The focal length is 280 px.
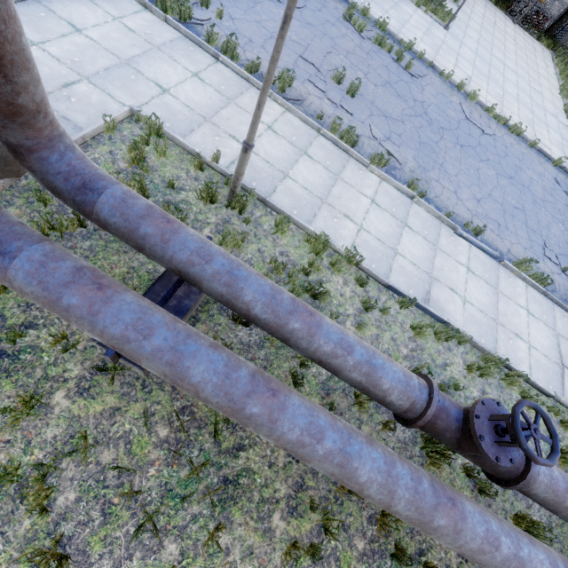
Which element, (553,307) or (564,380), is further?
(553,307)

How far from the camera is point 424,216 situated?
24.4 feet

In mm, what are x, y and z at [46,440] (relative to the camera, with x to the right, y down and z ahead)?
(-2585, 1705, 3092)

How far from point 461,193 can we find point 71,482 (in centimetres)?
1068

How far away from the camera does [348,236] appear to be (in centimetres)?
609

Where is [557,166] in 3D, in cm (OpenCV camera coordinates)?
(1239, -532, 1285)

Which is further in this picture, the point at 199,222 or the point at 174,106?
the point at 174,106

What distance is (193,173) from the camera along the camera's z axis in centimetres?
529

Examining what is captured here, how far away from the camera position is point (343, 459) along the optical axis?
9.50 ft

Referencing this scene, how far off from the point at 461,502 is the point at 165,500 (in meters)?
3.34

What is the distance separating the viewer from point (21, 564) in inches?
96.3

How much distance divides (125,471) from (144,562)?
89 centimetres

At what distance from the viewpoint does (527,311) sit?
7.34 m

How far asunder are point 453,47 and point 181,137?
16.7m

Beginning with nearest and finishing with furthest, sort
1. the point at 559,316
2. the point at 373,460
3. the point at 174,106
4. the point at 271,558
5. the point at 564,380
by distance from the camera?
the point at 373,460 < the point at 271,558 < the point at 174,106 < the point at 564,380 < the point at 559,316

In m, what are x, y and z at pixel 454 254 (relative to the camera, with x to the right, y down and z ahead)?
(4.35, -0.76, 7.23)

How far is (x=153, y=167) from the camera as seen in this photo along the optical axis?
503 cm

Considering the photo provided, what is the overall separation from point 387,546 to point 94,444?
13.2 ft

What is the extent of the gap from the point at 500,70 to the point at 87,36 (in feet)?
66.8

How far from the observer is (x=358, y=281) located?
220 inches

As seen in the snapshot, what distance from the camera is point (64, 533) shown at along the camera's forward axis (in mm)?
2859

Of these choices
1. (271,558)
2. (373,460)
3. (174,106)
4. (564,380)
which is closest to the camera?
(373,460)

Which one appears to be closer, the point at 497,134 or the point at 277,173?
the point at 277,173
